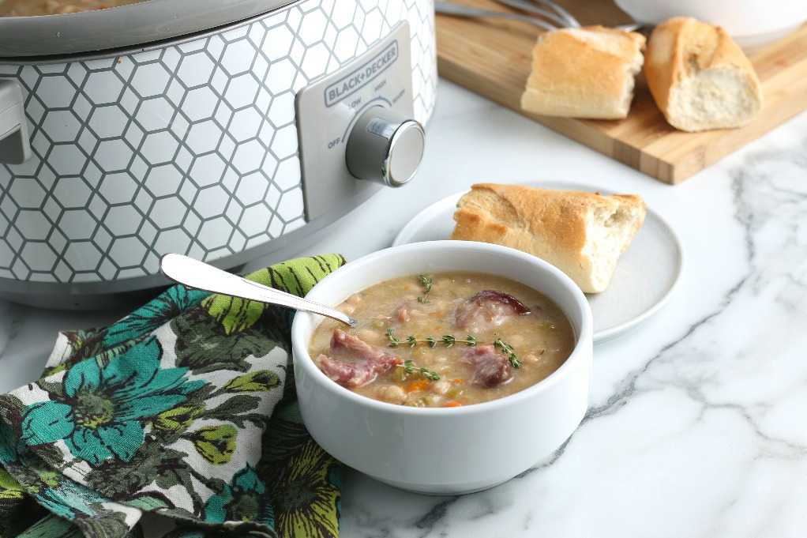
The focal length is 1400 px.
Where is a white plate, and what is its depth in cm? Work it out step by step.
Location: (627, 280)
Endpoints: (409, 221), (675, 284)
Size in pixels = sqrt((675 - 409)^2 + (284 - 221)^2) = 273 px
True size: about 14.5 cm
Distance from the camera = focal length * true size / size in pixels = 1400 * 14.5 / 273 = 74.4 cm
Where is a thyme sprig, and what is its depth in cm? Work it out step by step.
Location: (429, 340)
Endpoints: (387, 336), (475, 341)
Size in pixels = sqrt((475 - 387)^2 + (341 - 336)^2) = 88 px
True size: about 3.9 cm
Distance from the camera = focal length * true size / size in pixels = 1400 * 3.9 / 88 = 62.0 cm
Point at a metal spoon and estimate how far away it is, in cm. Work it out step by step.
Location: (239, 286)
Endpoints: (159, 263), (355, 320)
Size in pixels = sqrt((355 - 159)^2 + (320 - 263)^2) = 204 px
True size: about 9.1 cm
Distance from the camera = focal length * true size / size in pixels = 1400 * 9.1 / 204 = 62.5 cm
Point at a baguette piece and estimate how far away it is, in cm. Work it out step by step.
Location: (553, 227)
Endpoints: (456, 209), (631, 240)
Size in pixels = sqrt((631 - 456)^2 + (240 - 209)^2) = 178 px
True size: about 9.2 cm
Distance from the camera = focal length * true size / size in pixels = 1400 * 9.2 / 178 = 72.4 cm
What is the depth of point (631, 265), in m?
0.74
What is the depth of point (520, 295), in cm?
64.3
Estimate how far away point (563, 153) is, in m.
0.88
